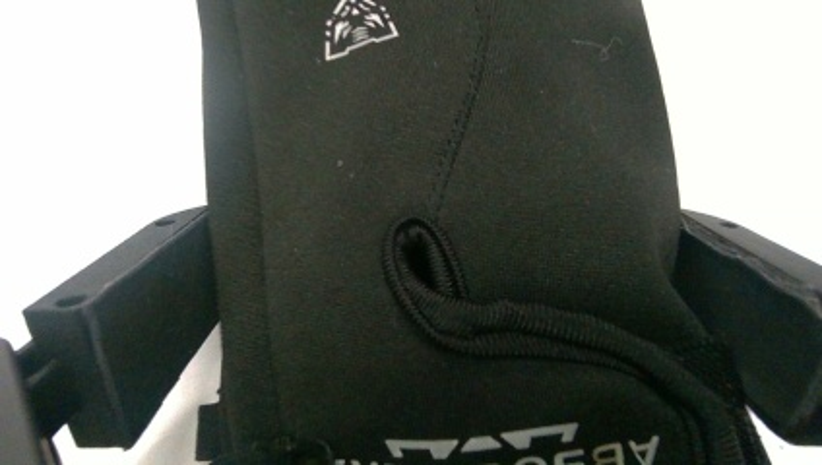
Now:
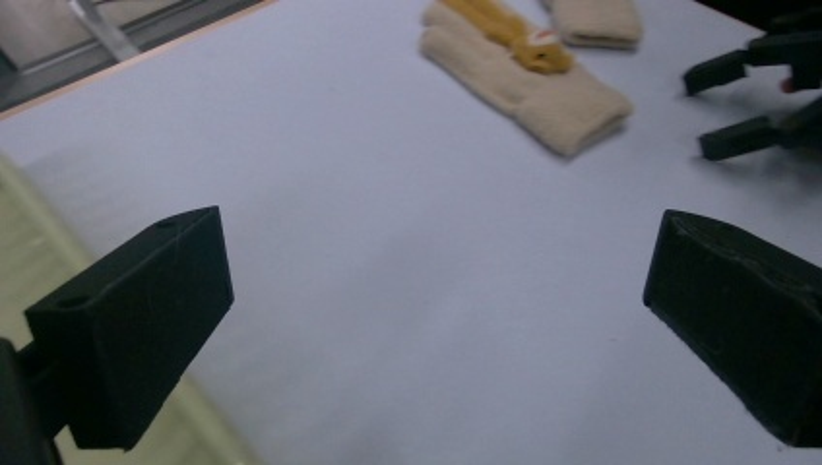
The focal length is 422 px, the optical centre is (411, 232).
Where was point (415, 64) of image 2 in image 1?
out of view
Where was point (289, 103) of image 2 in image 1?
out of view
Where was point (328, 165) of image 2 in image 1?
out of view
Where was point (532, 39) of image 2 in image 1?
out of view
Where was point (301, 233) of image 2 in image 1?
out of view
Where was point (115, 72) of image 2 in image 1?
out of view
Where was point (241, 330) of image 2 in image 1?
out of view
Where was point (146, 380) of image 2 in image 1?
on the gripper
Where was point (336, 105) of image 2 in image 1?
out of view
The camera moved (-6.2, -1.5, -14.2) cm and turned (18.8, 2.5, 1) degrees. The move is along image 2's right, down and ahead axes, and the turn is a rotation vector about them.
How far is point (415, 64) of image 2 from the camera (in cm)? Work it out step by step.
In image 1: out of view, so can't triangulate
Estimated depth ≈ 35.3 cm
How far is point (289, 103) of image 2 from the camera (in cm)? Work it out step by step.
In image 1: out of view, so can't triangulate
Estimated depth ≈ 32.1 cm
